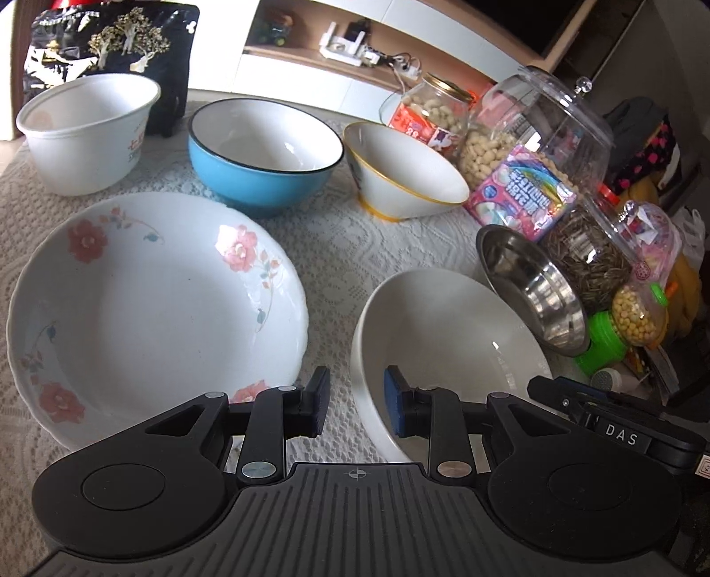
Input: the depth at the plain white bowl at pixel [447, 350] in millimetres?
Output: 235
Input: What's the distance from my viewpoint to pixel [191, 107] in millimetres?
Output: 370
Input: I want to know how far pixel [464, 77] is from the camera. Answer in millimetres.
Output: 1849
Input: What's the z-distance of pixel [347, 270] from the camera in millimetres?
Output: 296
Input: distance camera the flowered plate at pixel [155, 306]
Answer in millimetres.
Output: 190
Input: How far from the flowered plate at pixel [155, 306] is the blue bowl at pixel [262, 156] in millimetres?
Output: 193
